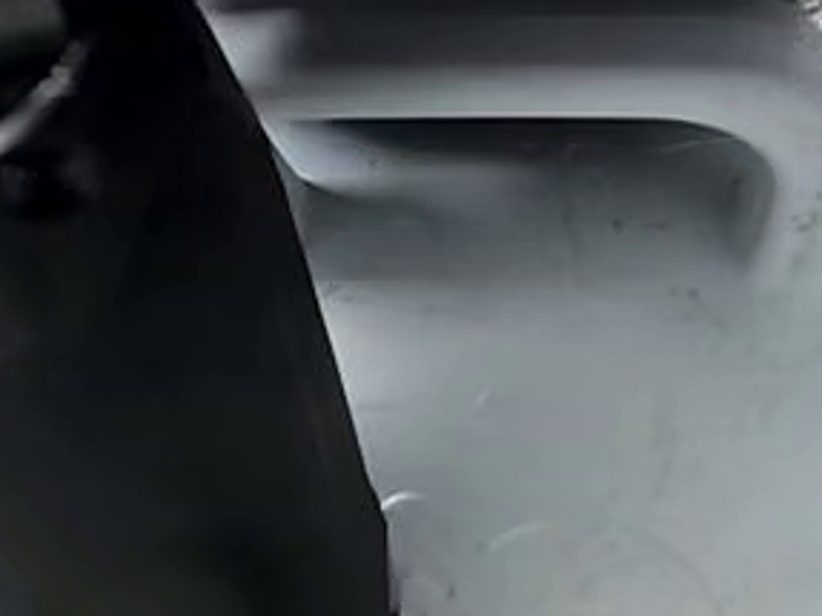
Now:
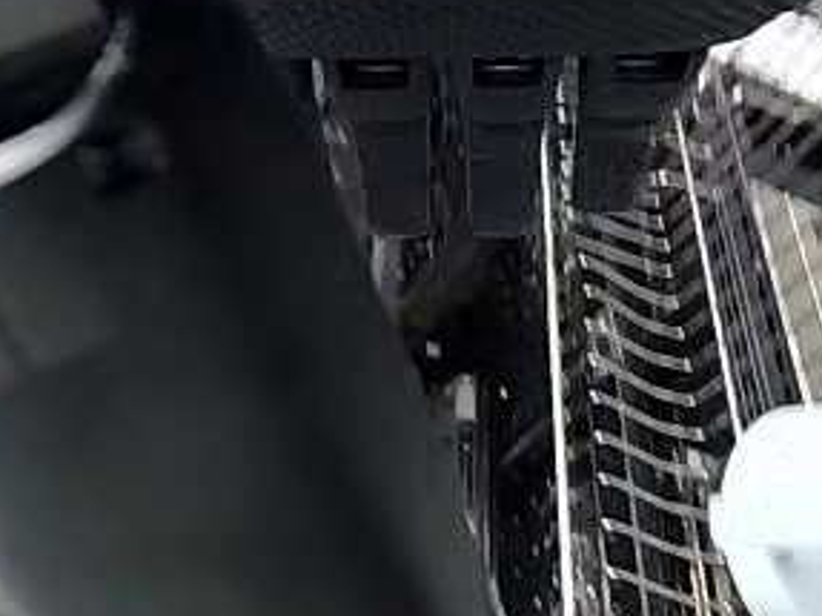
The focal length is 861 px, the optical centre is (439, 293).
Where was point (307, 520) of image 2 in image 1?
on the gripper
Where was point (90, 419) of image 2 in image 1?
on the gripper
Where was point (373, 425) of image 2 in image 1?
on the gripper
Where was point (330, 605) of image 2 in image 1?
on the gripper
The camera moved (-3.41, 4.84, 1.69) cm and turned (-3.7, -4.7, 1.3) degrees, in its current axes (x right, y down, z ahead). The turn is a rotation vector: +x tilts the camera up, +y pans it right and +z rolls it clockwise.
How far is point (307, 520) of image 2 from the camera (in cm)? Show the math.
In image 1: it moves with the camera, so can't triangulate
Depth by eye ≈ 6.2 cm
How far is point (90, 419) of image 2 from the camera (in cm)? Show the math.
In image 1: it moves with the camera, so can't triangulate
Depth by eye ≈ 5.2 cm
